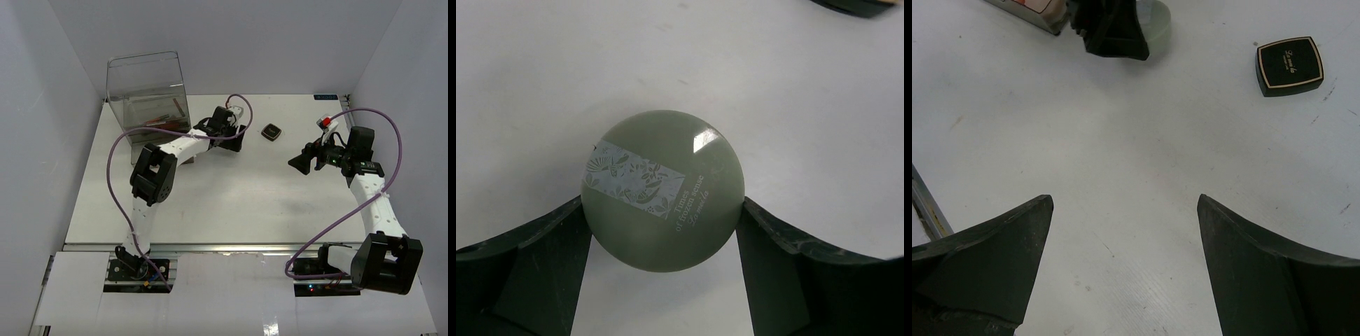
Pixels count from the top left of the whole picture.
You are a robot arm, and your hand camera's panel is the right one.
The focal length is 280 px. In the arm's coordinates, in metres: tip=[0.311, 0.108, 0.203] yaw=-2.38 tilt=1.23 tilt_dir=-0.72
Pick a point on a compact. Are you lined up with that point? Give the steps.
Compact: at (1288, 65)
Going straight down, the gripper lands at: (1167, 237)
Gap right in the picture: about 0.153 m
Gap up in the picture: about 0.192 m
Picture right, in the arm's axes = (cos(yaw), sin(yaw)) = (cos(-2.38), sin(-2.38)) = (-0.724, -0.690)
Picture up, in the arm's axes = (-sin(yaw), cos(yaw)) = (0.690, -0.724)
Move = gap right * picture right + gap up * picture up = 0.153 * (-0.724, -0.690) + 0.192 * (0.690, -0.724) = (0.022, -0.245) m
Goal = tip + move = (0.311, 0.108) + (0.022, -0.245) = (0.333, -0.137) m
Distance to move = sqrt(0.022^2 + (-0.245)^2) = 0.246 m
Lined up (within 0.02 m)? 0.246 >= 0.02, so no
